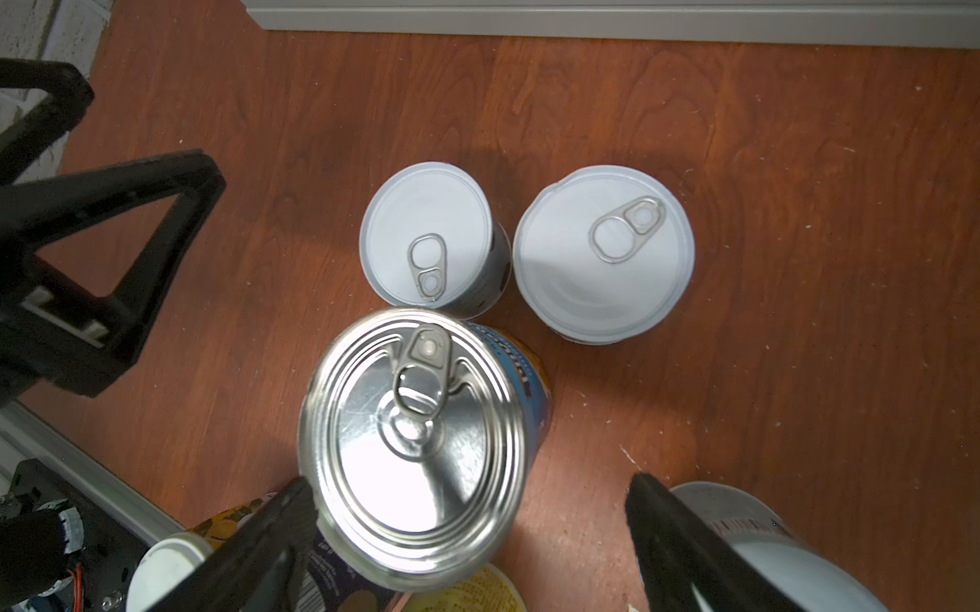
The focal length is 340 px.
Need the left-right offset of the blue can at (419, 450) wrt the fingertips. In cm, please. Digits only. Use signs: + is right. -1.6
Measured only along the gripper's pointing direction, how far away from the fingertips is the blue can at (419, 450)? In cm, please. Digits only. 2.1
